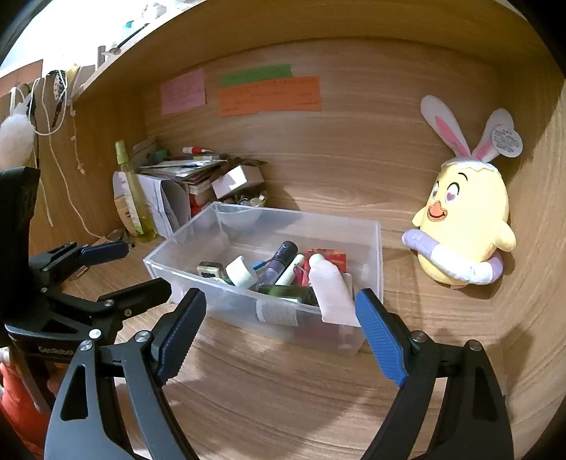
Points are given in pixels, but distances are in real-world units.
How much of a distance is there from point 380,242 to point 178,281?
0.233 m

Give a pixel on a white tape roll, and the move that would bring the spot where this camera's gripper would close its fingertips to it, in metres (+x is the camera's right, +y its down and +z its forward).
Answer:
(241, 271), offset (-0.045, 0.008, 0.128)

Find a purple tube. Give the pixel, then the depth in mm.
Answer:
(279,264), 289 mm

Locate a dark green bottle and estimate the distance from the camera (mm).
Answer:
[287,292], 205 mm

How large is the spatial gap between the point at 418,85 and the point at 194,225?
41.4cm

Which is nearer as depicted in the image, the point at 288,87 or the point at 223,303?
the point at 223,303

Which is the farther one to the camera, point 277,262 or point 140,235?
point 140,235

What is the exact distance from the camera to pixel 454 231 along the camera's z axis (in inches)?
7.76

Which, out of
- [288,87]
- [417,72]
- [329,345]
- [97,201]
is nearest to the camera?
[329,345]

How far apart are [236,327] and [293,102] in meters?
0.359

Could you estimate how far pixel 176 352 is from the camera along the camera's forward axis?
0.225 ft

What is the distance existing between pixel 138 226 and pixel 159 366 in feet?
1.377

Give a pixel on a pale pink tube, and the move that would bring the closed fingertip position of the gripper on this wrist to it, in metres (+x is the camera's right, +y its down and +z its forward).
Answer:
(327,283), offset (0.045, 0.009, 0.068)

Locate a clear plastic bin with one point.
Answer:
(371, 248)

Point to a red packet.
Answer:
(327, 257)

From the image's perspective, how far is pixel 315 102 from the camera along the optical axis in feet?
1.039

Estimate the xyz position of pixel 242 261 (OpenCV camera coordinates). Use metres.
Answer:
(-0.045, 0.032, 0.266)

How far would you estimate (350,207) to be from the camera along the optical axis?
391 millimetres

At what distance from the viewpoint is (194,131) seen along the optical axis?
0.430 metres

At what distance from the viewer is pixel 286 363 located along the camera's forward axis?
194mm

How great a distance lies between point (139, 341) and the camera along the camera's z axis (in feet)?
0.207

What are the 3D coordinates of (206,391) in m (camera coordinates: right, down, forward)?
(-0.071, 0.154, 0.167)

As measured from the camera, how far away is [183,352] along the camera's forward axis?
7.4cm
